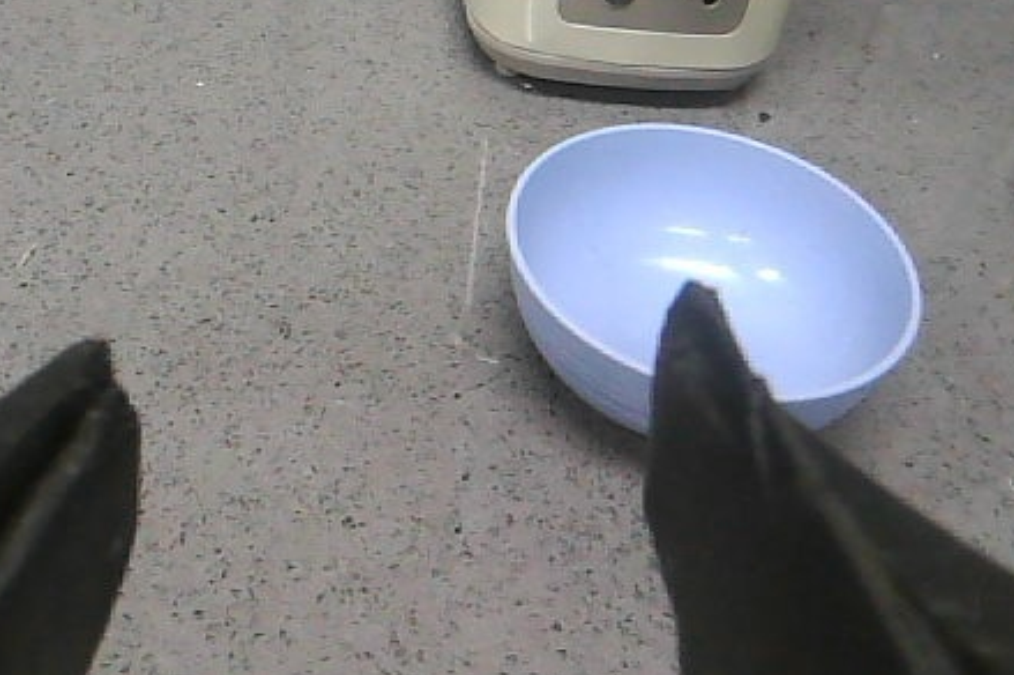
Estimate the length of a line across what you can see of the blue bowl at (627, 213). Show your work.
Actual span ≈ 13.1 cm
Opposite edges: (512, 281), (914, 271)
Apparent span = √((914 − 512)² + (281 − 271)²) = 402 px
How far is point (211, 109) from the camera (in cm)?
50.1
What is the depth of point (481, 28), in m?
0.528
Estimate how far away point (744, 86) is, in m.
0.554
